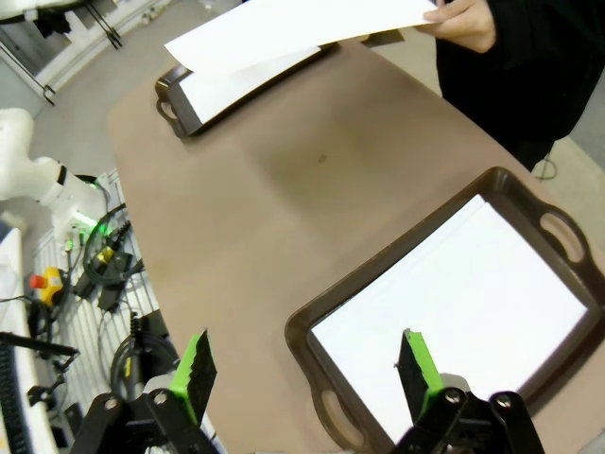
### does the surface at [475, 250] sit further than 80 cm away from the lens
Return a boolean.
false

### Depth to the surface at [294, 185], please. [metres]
The distance from the camera to the surface at [294, 185] is 0.532 m.

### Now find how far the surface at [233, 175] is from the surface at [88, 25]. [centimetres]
The surface at [88, 25] and the surface at [233, 175] sit about 363.7 cm from each other.

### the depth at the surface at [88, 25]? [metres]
The surface at [88, 25] sits 2.659 m from the camera.

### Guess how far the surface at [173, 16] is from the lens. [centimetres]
The z-distance from the camera to the surface at [173, 16] is 267.6 cm.

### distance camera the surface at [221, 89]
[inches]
The surface at [221, 89] appears at a camera distance of 27.1 in.

